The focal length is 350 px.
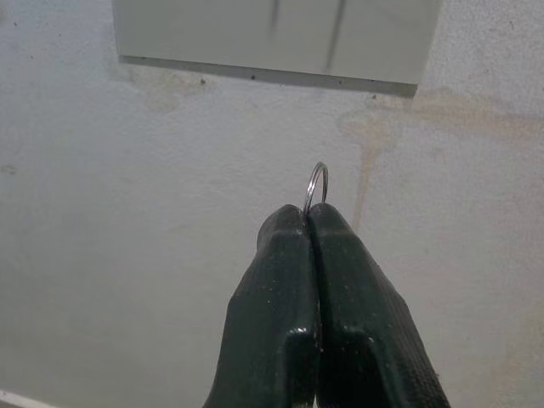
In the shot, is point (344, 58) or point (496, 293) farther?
point (496, 293)

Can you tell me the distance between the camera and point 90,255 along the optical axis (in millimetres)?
477

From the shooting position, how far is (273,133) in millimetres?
347

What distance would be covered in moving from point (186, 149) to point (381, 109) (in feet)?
0.670

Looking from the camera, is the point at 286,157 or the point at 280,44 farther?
the point at 286,157

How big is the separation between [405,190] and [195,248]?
0.255 m

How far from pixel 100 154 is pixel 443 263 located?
1.324 feet

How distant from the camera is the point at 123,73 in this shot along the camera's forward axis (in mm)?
356

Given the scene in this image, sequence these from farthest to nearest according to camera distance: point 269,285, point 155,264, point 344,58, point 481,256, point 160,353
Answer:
point 160,353 > point 155,264 > point 481,256 > point 344,58 > point 269,285

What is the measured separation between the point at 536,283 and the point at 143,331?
0.504 meters

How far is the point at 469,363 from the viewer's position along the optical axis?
0.408 metres

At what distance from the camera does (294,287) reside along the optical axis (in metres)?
0.063

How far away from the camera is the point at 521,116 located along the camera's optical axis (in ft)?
0.960

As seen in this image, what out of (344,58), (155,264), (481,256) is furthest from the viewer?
(155,264)

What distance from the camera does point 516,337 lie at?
38.0cm

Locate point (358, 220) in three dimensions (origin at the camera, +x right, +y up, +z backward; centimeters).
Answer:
(9.1, -2.3, -36.4)

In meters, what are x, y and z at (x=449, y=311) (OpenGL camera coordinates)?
(0.200, -0.127, -0.386)

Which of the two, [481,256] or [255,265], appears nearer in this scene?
[255,265]

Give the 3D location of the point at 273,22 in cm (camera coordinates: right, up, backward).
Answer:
(0.1, 15.5, -30.1)

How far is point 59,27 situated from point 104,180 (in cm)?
16.7

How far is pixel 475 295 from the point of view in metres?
0.371

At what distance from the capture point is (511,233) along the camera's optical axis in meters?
0.335

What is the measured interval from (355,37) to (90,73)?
0.896 feet
